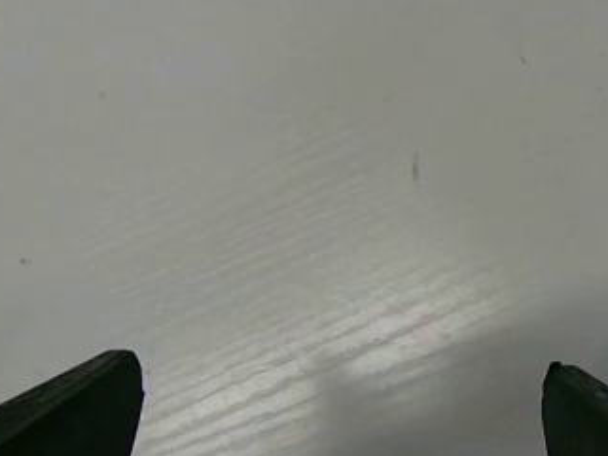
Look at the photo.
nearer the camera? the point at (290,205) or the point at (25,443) the point at (25,443)
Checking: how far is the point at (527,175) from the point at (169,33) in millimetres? 135mm
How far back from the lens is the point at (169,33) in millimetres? 274mm
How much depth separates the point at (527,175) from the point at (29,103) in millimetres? 44mm
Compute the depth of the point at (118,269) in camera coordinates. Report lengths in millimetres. 263mm
